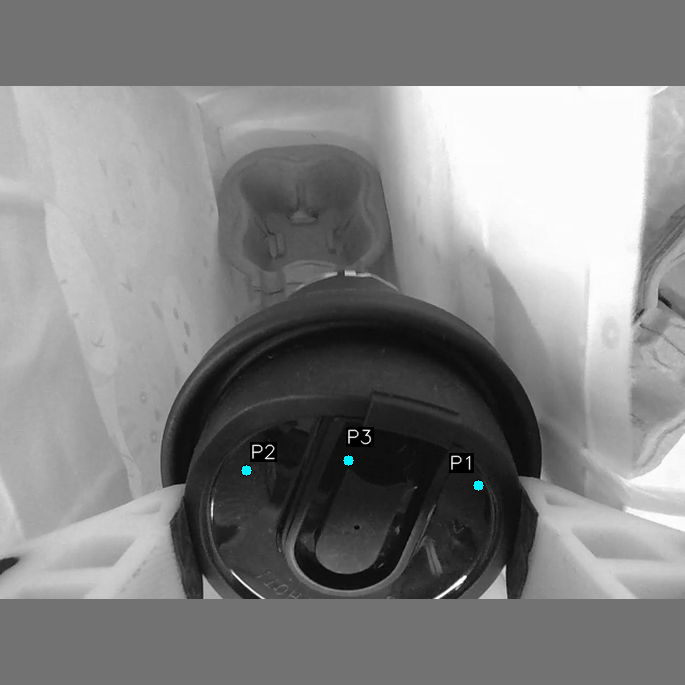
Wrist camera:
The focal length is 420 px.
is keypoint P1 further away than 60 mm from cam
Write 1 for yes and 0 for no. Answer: 1
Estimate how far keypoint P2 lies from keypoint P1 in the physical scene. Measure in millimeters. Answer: 44 mm.
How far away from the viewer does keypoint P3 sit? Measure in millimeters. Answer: 78 mm.
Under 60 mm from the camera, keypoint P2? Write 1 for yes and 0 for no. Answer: 0
